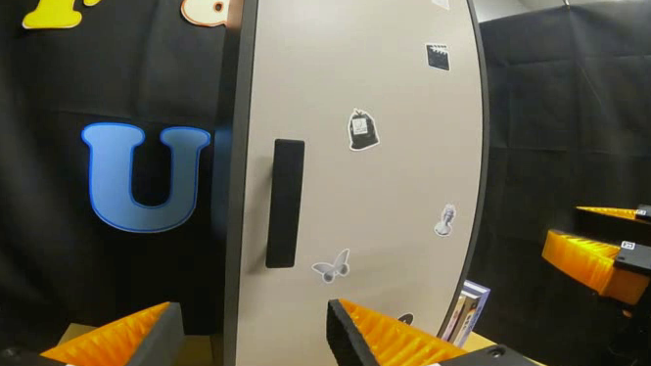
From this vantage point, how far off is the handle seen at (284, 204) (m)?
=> Estimated at 0.318 meters.
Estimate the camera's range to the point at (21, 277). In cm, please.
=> It's about 49.2 centimeters away.
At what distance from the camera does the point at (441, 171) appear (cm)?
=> Looks like 40.6 centimeters.
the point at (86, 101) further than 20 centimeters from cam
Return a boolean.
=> true
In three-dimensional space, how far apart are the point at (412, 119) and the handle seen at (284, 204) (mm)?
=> Straight line: 199 millimeters.
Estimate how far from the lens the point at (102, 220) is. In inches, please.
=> Roughly 24.3 inches.
